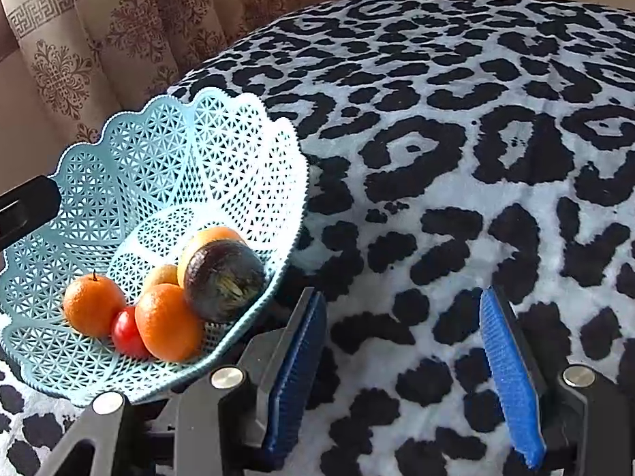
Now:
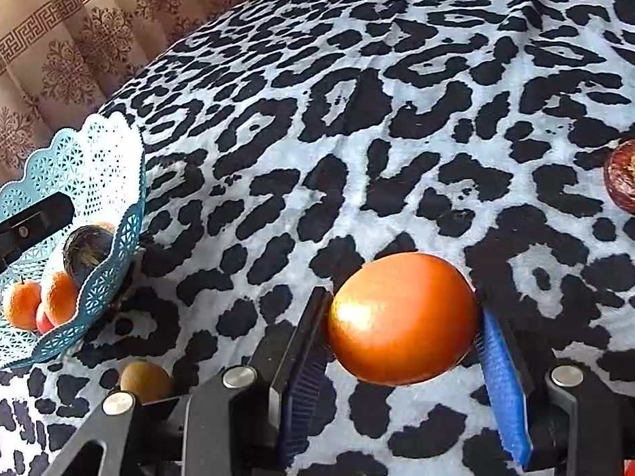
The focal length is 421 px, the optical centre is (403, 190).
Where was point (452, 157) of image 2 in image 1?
out of view
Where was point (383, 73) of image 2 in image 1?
[560, 123]
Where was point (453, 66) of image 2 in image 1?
[628, 133]
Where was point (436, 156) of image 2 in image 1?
[626, 230]
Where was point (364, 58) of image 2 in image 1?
[533, 99]
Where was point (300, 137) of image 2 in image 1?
[475, 175]
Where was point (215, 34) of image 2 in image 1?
[332, 22]
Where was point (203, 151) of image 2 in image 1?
[343, 160]
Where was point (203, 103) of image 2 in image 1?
[334, 101]
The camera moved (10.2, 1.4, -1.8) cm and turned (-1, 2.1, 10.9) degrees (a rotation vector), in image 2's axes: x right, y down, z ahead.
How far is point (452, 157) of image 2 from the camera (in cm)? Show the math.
In image 1: out of view, so can't triangulate
Depth ≈ 23.3 cm
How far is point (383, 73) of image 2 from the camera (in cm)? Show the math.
In image 1: (560, 123)
Lens distortion: too large to triangulate
Depth ≈ 29.6 cm
